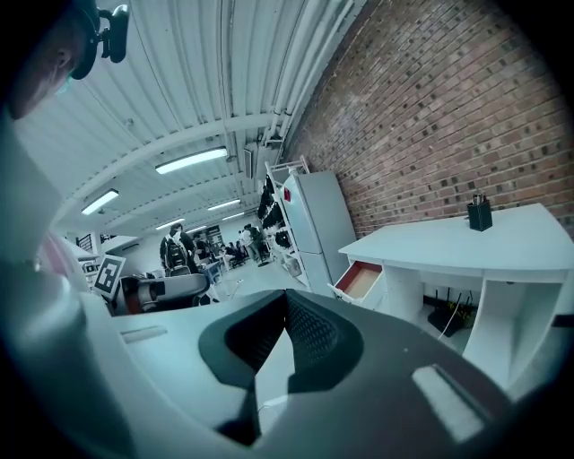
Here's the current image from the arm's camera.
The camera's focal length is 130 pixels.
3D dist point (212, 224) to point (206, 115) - 355 cm
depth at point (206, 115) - 148 cm
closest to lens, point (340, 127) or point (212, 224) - point (340, 127)
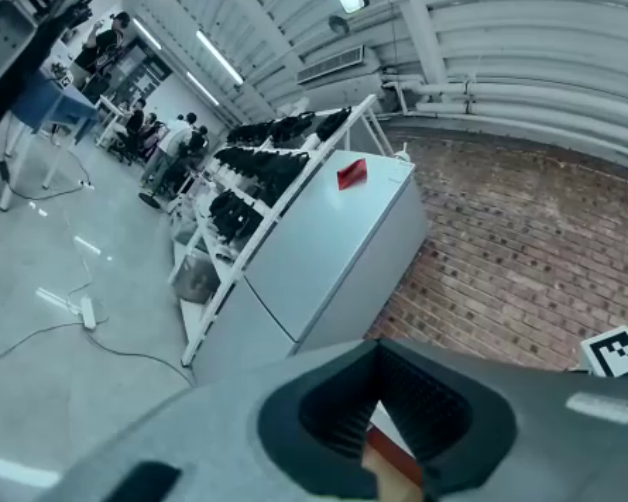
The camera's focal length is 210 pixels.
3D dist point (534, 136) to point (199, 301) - 273 cm
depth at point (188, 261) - 152 cm
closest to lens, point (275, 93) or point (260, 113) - point (275, 93)
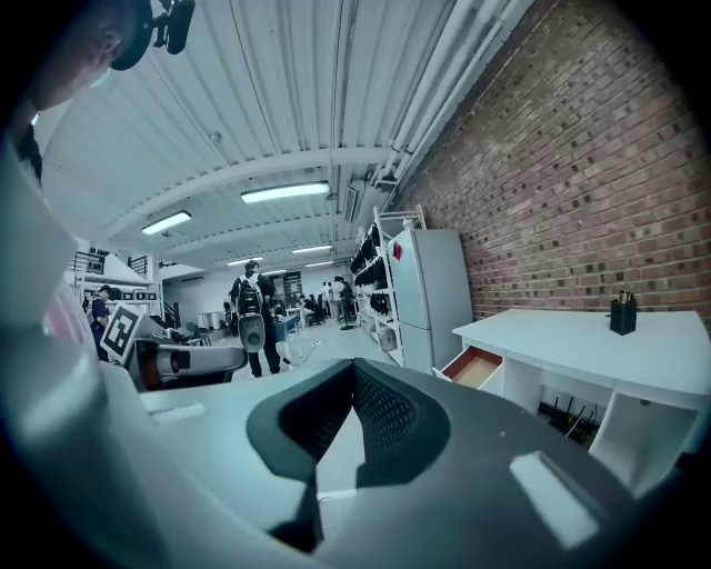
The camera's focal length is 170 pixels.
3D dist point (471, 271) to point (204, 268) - 602 cm
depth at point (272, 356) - 195 cm
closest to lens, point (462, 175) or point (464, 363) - point (464, 363)
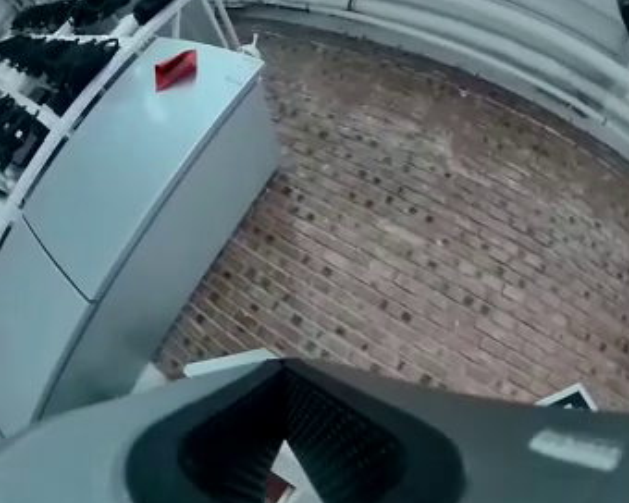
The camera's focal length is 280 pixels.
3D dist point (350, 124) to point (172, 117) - 91 cm
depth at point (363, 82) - 139 cm
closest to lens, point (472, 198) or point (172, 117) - point (172, 117)
